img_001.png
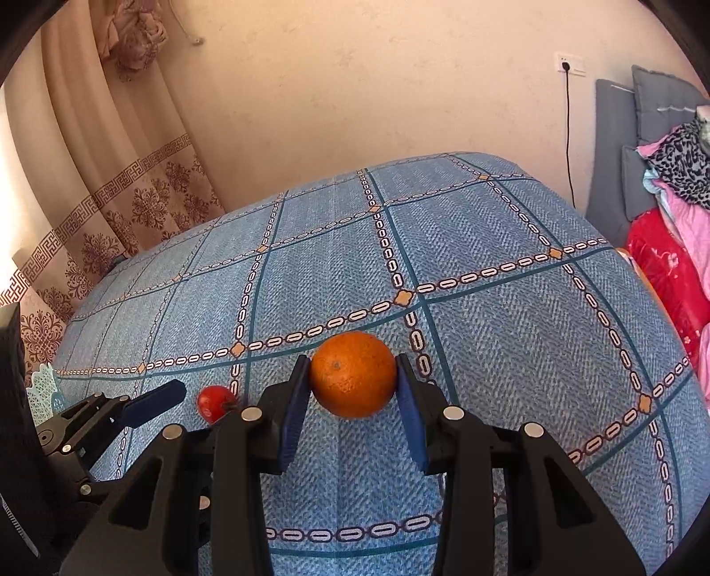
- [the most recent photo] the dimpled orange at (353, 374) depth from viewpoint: 10.0 centimetres.
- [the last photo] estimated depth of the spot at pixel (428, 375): 13.6 centimetres.
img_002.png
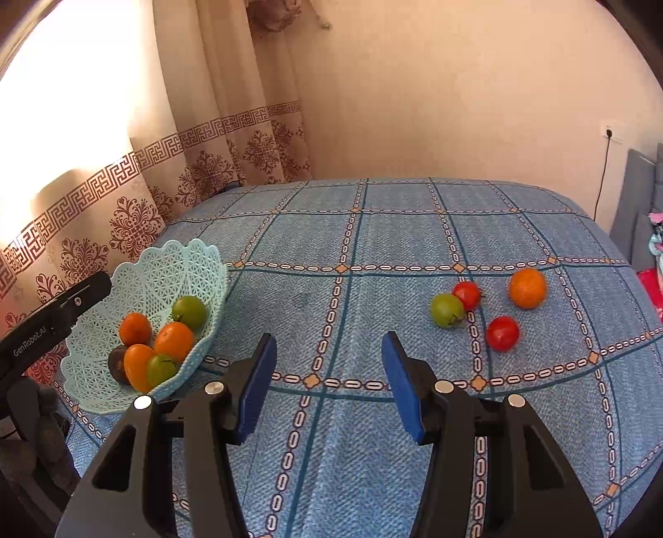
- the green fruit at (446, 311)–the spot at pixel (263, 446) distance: 16.8 centimetres.
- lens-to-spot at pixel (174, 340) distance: 18.0 centimetres.
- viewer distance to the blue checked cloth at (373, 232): 30.9 centimetres.
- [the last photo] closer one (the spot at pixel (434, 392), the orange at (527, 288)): The spot at pixel (434, 392).
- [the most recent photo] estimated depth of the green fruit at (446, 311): 18.3 centimetres.
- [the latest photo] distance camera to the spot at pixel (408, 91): 78.0 centimetres.
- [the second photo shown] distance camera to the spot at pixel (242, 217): 39.1 centimetres.
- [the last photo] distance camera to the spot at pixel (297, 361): 19.4 centimetres.
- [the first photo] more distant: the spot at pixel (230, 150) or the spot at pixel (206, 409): The spot at pixel (230, 150).
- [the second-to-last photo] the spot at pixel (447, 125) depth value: 80.1 centimetres.
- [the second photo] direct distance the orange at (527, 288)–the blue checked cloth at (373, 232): 19.1 centimetres.
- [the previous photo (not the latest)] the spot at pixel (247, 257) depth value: 27.6 centimetres.
